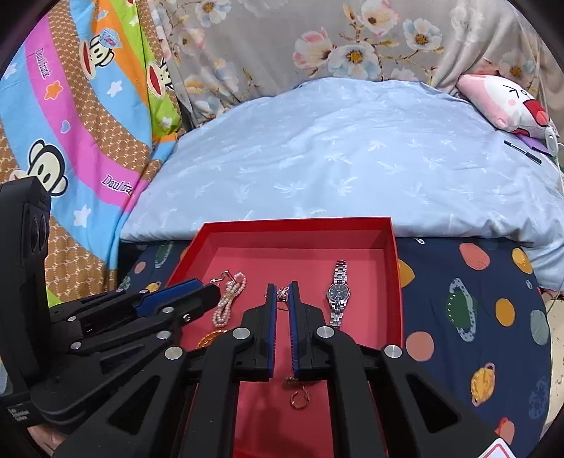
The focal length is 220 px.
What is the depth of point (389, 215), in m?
0.24
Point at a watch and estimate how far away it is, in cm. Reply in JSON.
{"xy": [337, 293], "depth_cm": 21.0}
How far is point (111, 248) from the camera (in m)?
0.36
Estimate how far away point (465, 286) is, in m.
0.17
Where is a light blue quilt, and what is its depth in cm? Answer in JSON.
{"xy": [410, 153], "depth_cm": 32.6}
